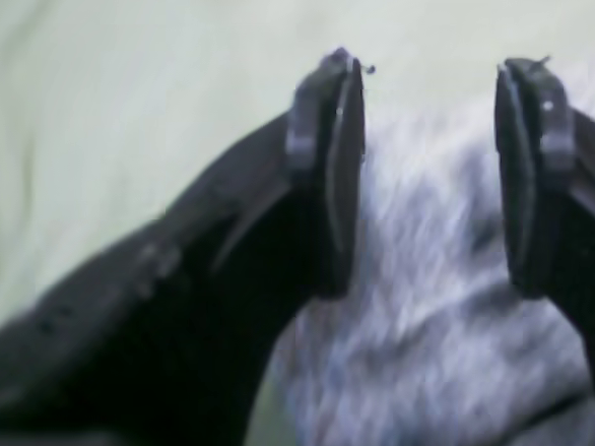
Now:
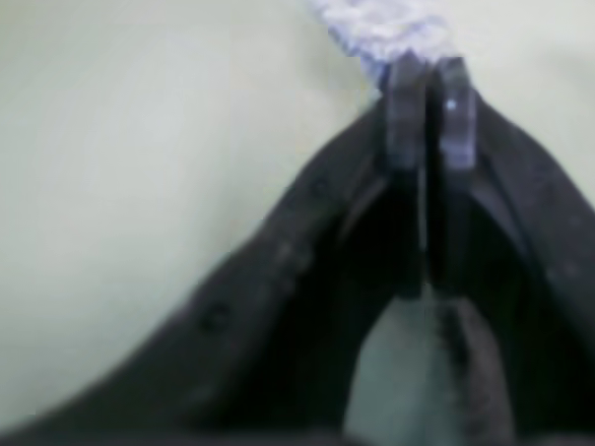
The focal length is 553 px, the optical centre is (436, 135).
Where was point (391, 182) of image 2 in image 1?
on the gripper
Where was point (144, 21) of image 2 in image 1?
out of view
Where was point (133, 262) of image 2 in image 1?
out of view
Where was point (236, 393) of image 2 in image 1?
on the gripper
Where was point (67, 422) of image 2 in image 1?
on the gripper
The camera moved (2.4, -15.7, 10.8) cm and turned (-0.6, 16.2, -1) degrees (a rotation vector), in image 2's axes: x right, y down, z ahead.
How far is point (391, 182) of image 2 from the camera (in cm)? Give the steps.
Same point in image 1: it moves with the camera, so can't triangulate
Depth by eye ≈ 8.9 cm
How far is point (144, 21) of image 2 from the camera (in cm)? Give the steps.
Same point in image 1: out of view, so can't triangulate
Depth by eye ≈ 18.8 cm
